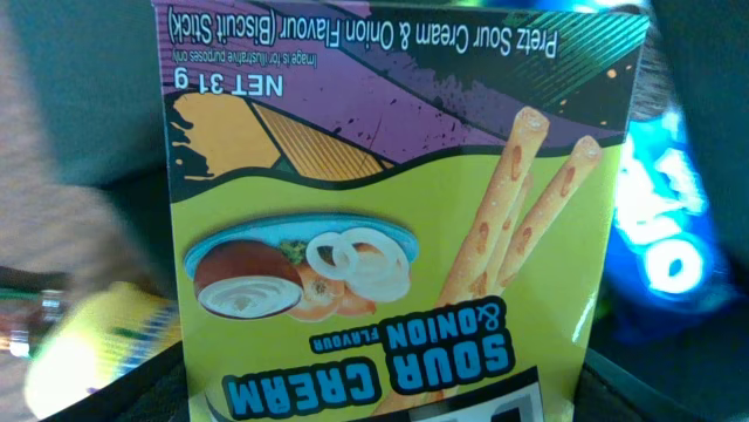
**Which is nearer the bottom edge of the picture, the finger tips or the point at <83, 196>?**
the finger tips

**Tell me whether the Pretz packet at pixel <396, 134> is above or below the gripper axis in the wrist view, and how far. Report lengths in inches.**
up: 2.2

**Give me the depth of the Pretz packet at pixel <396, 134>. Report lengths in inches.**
2.5

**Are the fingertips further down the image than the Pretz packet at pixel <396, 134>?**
yes

